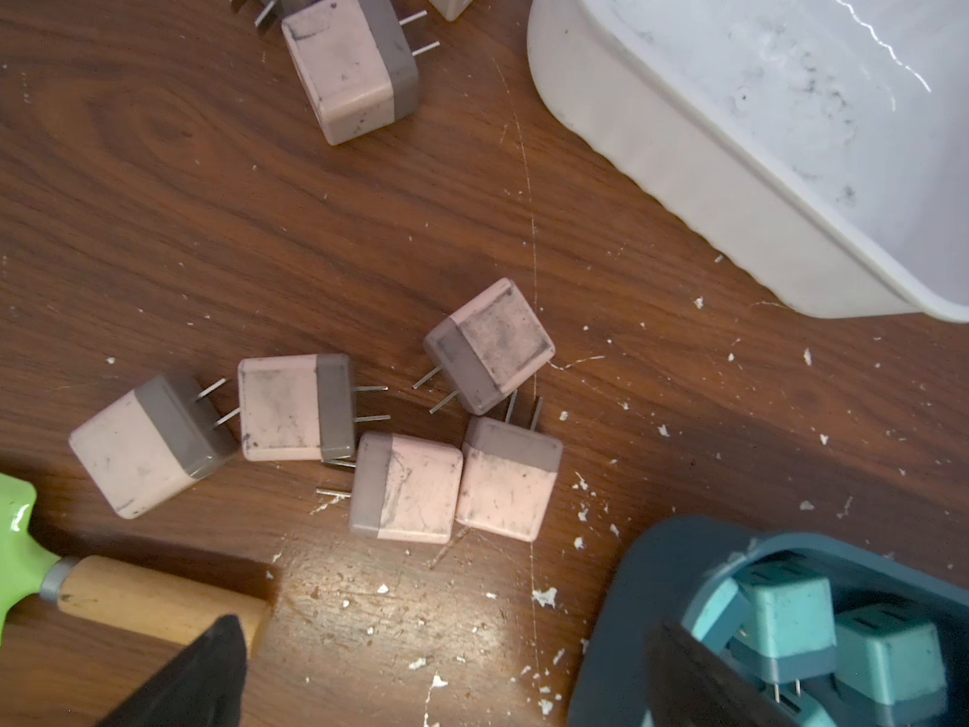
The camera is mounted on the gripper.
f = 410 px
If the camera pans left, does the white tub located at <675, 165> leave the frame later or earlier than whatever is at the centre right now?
earlier
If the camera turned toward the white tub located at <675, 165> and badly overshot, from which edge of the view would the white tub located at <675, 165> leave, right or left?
left
